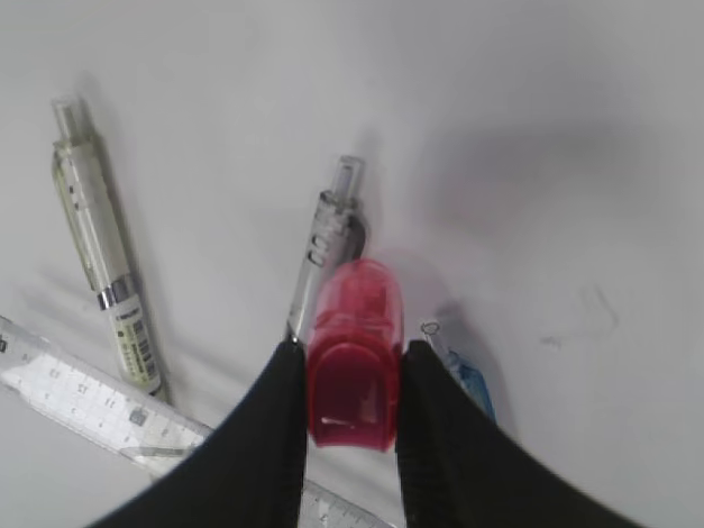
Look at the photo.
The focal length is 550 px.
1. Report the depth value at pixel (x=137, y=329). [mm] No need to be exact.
176 millimeters
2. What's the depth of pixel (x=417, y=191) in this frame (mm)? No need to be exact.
151 millimeters
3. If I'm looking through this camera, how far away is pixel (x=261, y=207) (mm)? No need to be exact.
160 millimeters
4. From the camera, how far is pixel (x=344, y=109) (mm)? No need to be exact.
145 millimeters
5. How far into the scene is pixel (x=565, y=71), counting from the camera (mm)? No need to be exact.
133 millimeters
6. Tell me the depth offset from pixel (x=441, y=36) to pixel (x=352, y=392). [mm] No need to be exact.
-24 millimeters
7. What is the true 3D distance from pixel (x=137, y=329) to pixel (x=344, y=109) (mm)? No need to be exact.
95 millimeters
